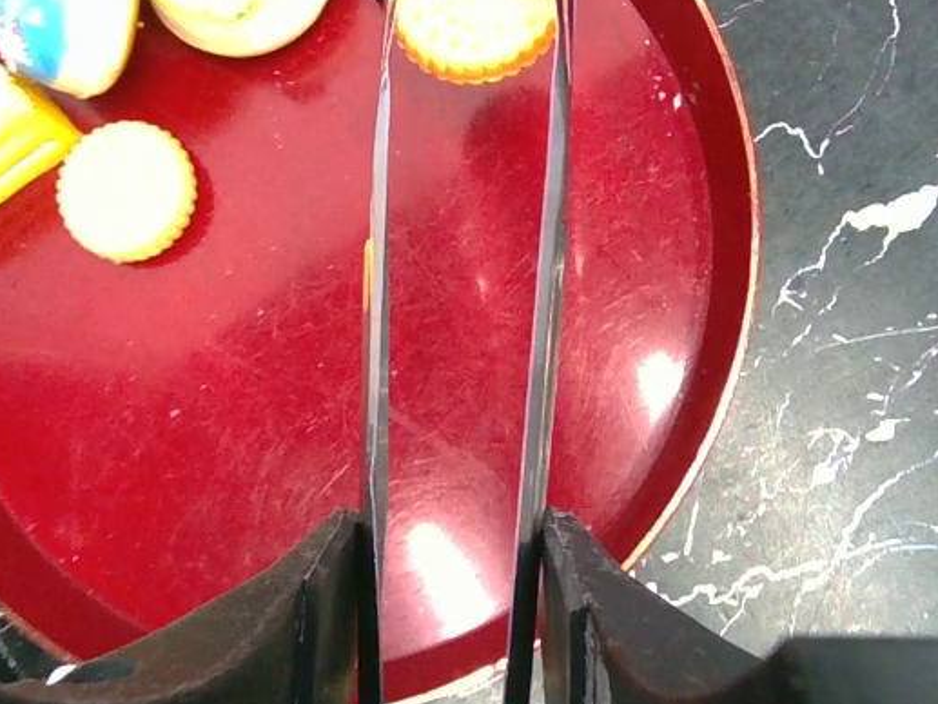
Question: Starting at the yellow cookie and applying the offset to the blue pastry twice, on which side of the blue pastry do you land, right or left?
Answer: left

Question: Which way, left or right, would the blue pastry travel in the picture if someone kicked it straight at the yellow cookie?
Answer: right

